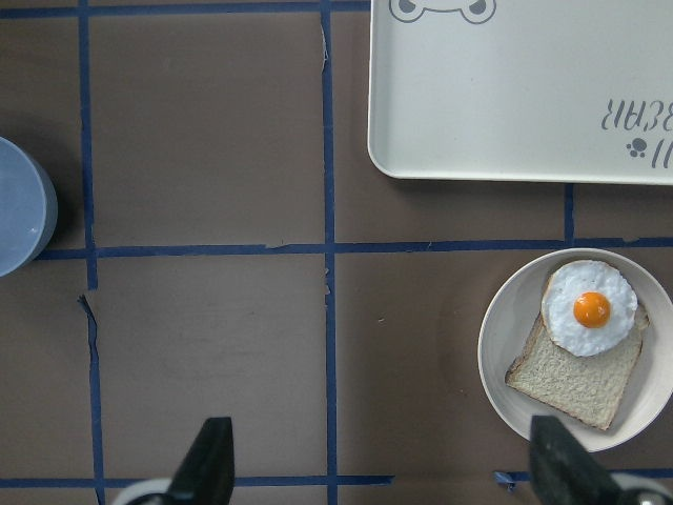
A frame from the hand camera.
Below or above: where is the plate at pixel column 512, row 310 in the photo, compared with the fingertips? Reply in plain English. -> The plate at pixel column 512, row 310 appears above the fingertips in the photo.
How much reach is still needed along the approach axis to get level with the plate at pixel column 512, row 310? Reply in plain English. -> That'd be 12.8in.
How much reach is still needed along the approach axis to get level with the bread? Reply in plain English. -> That'd be 12.1in.
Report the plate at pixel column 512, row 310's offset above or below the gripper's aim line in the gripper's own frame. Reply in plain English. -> It's 1.3in down in the gripper's frame.
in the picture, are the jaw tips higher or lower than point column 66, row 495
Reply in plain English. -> In the picture, the jaw tips appear higher than point column 66, row 495.
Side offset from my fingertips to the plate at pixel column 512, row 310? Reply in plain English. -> Close to 6.3in to the right.
